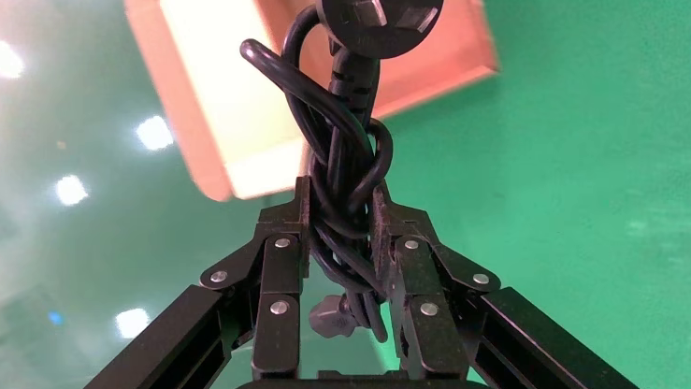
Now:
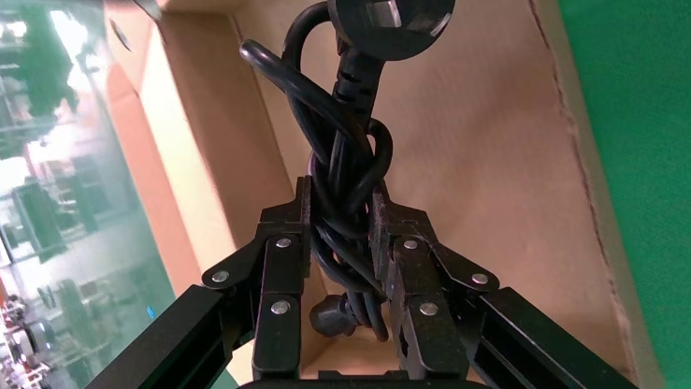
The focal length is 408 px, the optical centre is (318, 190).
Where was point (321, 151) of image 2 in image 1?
on the gripper
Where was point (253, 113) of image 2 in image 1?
out of view
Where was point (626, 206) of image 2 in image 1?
out of view
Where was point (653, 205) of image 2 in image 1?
out of view
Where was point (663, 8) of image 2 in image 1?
out of view
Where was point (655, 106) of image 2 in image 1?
out of view
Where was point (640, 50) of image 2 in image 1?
out of view
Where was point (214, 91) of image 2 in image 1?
out of view
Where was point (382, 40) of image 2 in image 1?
moved
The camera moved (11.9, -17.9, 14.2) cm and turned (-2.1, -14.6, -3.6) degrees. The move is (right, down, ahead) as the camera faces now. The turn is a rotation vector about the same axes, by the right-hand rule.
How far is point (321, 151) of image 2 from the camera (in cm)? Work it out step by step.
Match in image 1: it moves with the camera, so can't triangulate
Depth ≈ 15.2 cm
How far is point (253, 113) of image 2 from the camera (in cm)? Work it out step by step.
Match in image 1: out of view, so can't triangulate
Depth ≈ 25.1 cm
